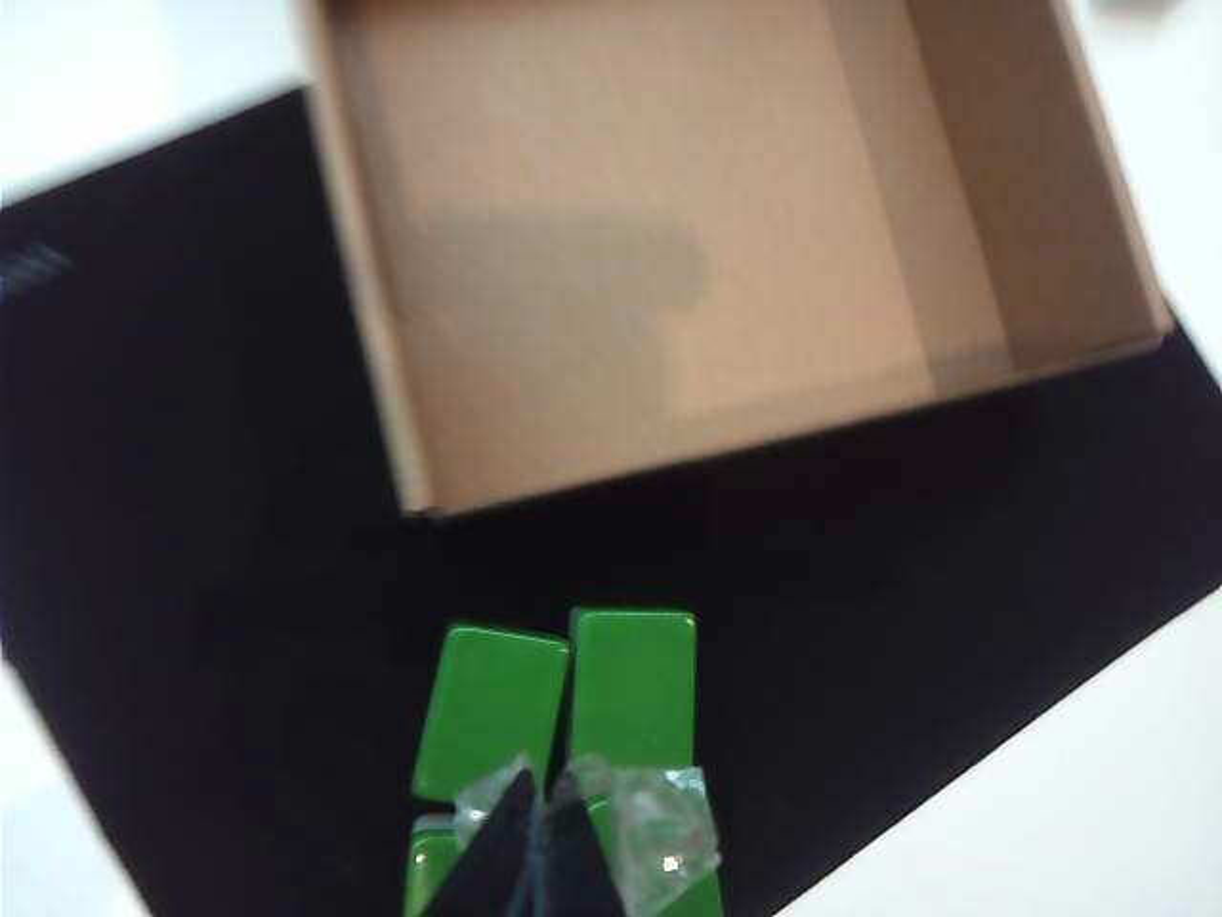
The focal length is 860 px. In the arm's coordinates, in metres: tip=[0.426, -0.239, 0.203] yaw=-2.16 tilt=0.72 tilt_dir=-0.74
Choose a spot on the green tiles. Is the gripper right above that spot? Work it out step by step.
Green tiles: at (631, 690)
Going straight down, the gripper lands at: (519, 712)
Error right in the image: about 0.029 m
Error up in the image: about 0.006 m
Image right, in the arm's axes = (cos(yaw), sin(yaw)) = (cos(-2.16), sin(-2.16)) = (-0.556, -0.831)
Image up, in the arm's axes = (-sin(yaw), cos(yaw)) = (0.831, -0.556)
Move = error right * image right + error up * image up = 0.029 * (-0.556, -0.831) + 0.006 * (0.831, -0.556) = (-0.011, -0.027) m
Target = tip + move = (0.426, -0.239) + (-0.011, -0.027) = (0.415, -0.266) m
Distance to move = sqrt((-0.011)^2 + (-0.027)^2) = 0.029 m
Lined up (within 0.02 m)? 0.029 >= 0.02, so no
